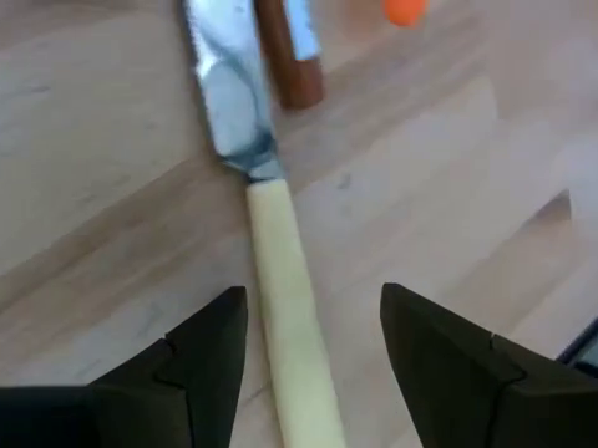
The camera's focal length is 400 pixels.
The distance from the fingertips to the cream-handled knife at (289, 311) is 8 millimetres.
